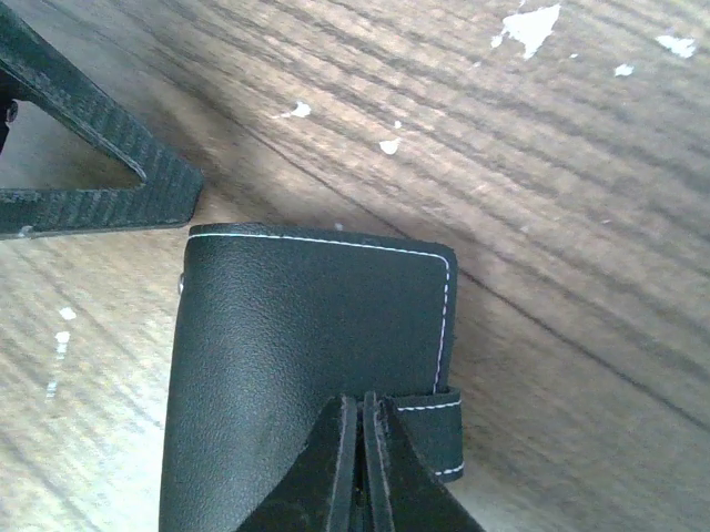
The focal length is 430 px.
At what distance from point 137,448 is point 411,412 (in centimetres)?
9.7

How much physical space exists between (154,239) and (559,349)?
13.6 cm

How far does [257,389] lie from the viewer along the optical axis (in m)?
0.105

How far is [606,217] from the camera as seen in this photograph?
4.95 inches

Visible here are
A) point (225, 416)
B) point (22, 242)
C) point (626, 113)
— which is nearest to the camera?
point (225, 416)

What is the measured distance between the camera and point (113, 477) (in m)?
0.143

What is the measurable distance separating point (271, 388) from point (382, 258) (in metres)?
0.042

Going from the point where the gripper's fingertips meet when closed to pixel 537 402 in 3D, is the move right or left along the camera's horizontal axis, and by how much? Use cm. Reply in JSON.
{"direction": "right", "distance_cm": 5.1}

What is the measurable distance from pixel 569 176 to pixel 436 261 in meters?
0.053

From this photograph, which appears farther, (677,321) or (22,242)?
(22,242)

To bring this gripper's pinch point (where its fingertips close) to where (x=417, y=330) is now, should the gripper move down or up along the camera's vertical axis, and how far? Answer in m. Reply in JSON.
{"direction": "up", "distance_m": 0.018}

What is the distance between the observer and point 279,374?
0.105 m

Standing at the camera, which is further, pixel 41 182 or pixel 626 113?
pixel 41 182

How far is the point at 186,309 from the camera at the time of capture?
11.4 cm

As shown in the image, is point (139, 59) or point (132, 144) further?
point (139, 59)

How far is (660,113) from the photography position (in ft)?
0.415

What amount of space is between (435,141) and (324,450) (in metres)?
0.102

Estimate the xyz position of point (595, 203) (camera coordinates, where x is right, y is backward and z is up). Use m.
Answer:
(0.072, -0.127, 0.018)

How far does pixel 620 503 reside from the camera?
117mm

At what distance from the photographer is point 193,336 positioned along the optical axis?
0.112 meters

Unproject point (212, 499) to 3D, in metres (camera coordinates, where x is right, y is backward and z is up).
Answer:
(-0.035, -0.108, -0.059)

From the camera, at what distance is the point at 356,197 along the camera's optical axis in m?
0.140

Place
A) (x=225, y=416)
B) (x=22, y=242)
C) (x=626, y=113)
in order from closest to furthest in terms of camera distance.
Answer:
(x=225, y=416), (x=626, y=113), (x=22, y=242)

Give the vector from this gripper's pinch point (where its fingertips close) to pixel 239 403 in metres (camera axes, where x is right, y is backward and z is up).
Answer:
(-0.030, -0.011, 0.000)

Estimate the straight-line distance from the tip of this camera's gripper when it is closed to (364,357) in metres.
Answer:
0.017

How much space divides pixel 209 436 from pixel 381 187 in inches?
3.43

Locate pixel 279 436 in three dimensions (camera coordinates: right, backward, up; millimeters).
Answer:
(-18, -104, -41)
